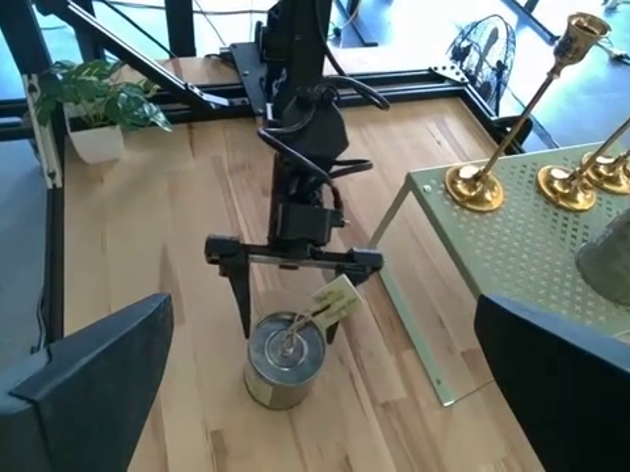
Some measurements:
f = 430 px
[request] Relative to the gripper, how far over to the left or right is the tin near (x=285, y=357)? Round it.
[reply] 2 cm left.
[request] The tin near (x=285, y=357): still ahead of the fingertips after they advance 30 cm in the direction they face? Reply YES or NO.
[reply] NO.
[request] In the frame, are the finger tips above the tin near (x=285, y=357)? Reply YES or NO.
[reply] YES.
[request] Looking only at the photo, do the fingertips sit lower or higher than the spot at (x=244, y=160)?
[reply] Lower.
